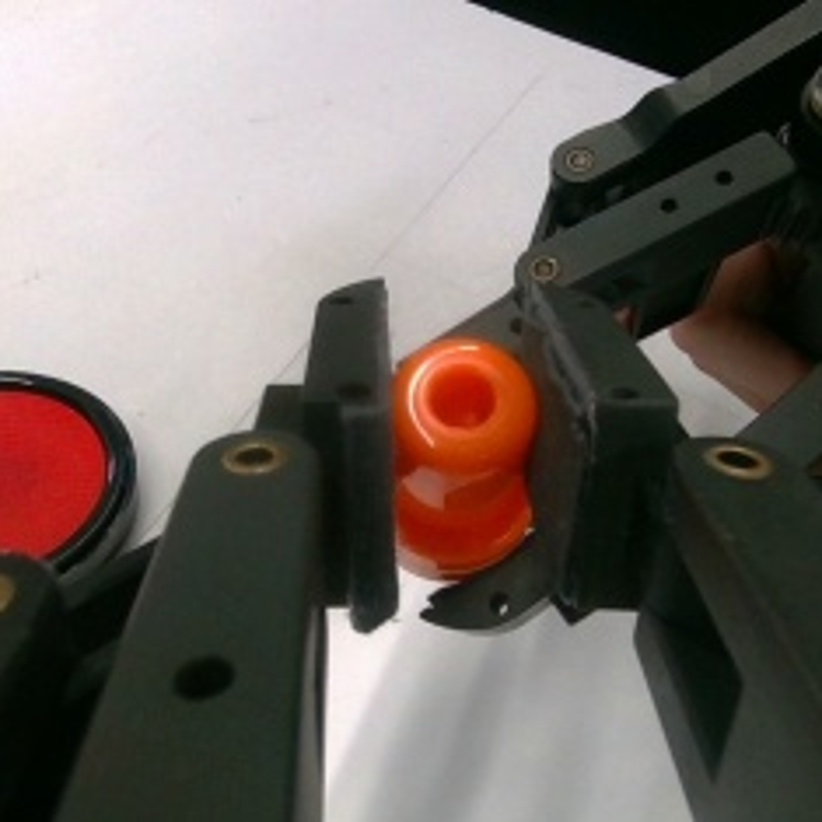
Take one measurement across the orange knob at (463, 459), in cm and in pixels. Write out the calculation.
True size ≈ 3.2 cm
Endpoints: (463, 341), (463, 575)
Size in the image = 575 - 341 = 234 px
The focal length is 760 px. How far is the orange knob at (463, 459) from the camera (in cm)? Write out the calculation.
Depth = focal length * true size / size in the image = 760 * 3.2 / 234 = 10.4 cm
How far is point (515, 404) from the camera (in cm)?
10.3
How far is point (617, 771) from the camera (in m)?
0.177
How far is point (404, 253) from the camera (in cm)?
28.4
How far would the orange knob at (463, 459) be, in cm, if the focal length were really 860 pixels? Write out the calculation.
Depth = focal length * true size / size in the image = 860 * 3.2 / 234 = 11.8 cm
